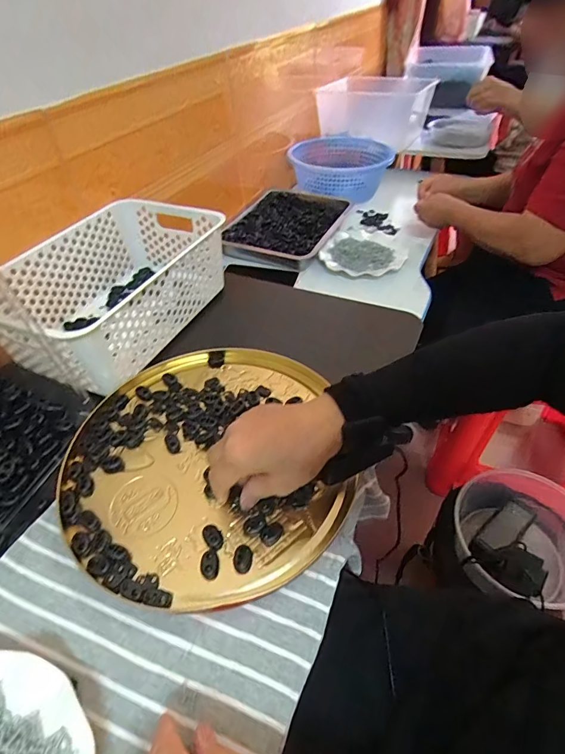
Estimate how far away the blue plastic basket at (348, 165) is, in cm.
112.6
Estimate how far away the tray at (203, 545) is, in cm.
43.1
